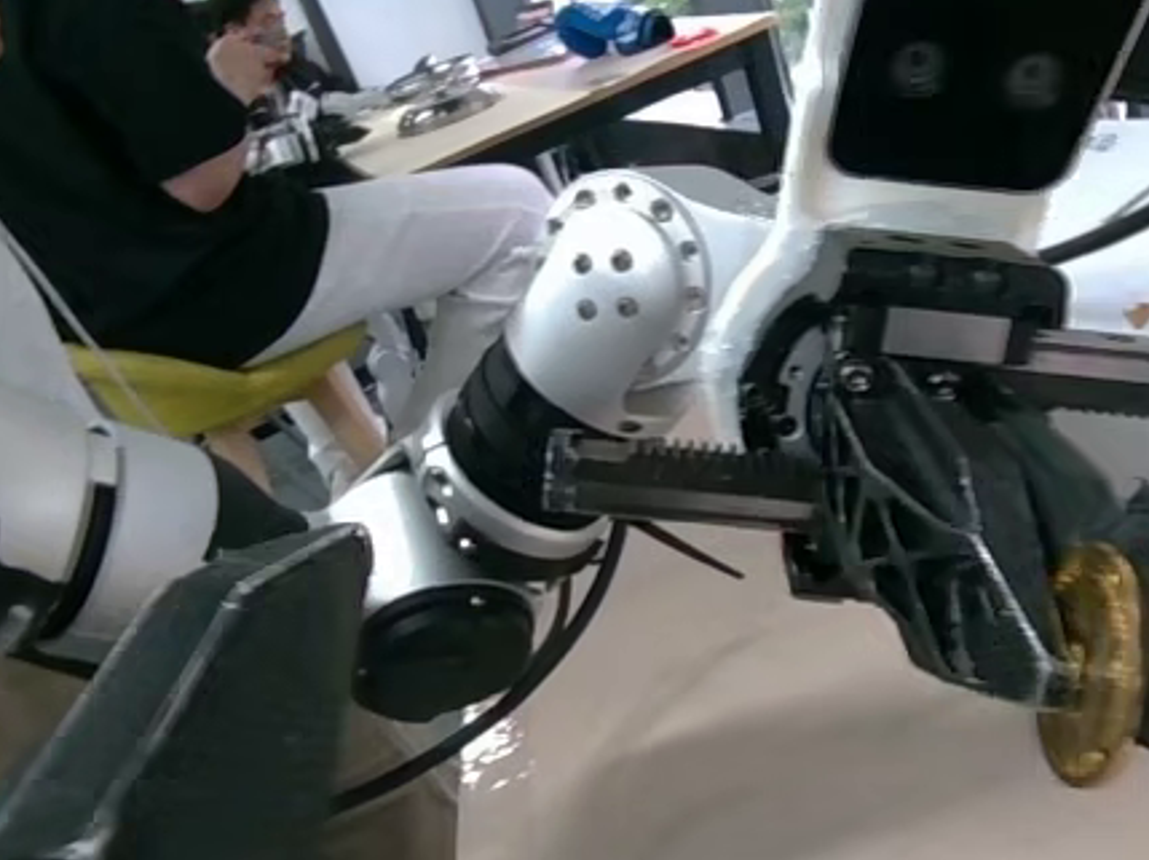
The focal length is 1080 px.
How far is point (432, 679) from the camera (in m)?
0.326
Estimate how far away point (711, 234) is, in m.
0.281
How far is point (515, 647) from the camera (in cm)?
33.2
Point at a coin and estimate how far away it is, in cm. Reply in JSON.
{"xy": [1091, 657], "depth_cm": 9.3}
